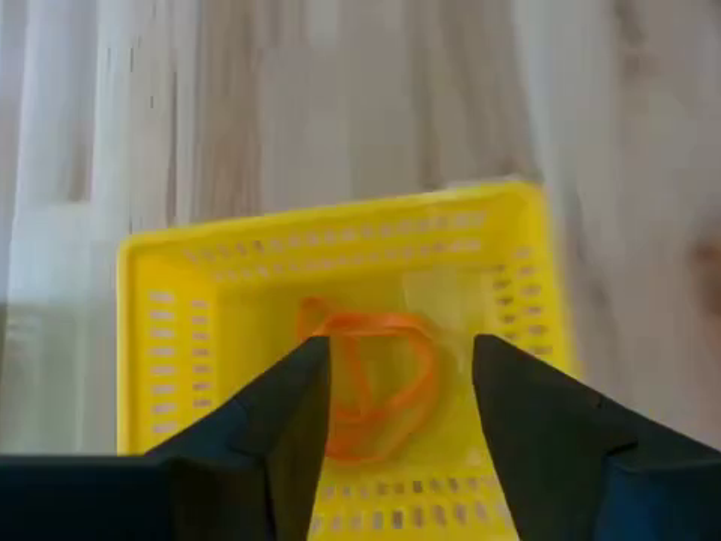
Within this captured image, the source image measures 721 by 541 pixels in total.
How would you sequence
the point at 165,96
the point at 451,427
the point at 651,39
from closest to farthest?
the point at 451,427
the point at 651,39
the point at 165,96

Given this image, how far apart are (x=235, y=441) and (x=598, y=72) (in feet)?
0.78

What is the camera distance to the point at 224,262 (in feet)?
0.64

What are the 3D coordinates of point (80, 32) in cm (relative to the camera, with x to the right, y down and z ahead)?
(-15.6, -13.2, 27.0)

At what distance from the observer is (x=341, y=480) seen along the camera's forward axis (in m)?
0.20

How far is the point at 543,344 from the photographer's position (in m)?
0.16

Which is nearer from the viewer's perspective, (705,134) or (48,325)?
(705,134)

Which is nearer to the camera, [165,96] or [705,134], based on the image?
[705,134]

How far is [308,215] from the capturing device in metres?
0.17

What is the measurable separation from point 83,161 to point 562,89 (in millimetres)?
242

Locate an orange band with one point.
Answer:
(367, 383)

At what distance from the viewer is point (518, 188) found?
0.529 ft

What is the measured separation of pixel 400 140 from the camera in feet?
0.76

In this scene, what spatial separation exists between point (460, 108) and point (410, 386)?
13.1 cm

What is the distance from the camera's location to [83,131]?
25.7 centimetres

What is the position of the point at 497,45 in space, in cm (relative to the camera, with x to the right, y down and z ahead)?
(6.7, -10.9, 23.5)

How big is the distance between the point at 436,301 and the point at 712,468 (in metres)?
0.17

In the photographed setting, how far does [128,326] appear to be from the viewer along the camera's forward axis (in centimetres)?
17.2
